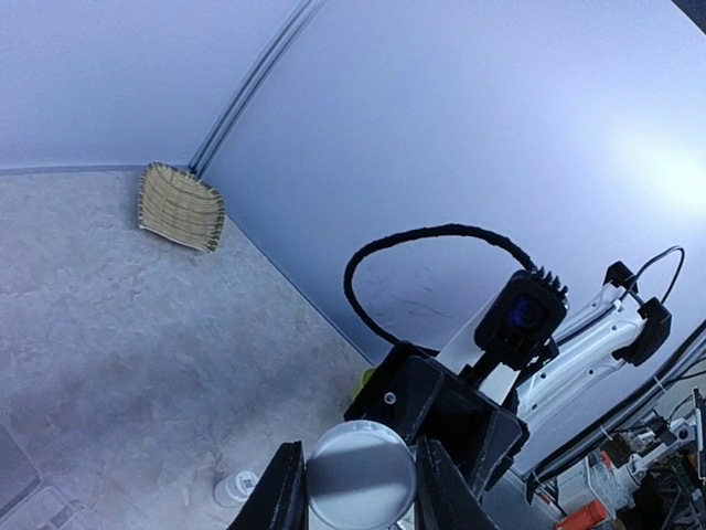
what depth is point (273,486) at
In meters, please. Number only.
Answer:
0.071
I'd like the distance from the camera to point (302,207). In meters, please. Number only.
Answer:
0.782
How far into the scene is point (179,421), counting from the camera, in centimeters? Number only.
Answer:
36.1
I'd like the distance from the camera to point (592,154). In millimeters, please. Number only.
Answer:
573
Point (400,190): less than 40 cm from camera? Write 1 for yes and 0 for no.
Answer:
0
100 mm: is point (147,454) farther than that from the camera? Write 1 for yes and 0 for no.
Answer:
1
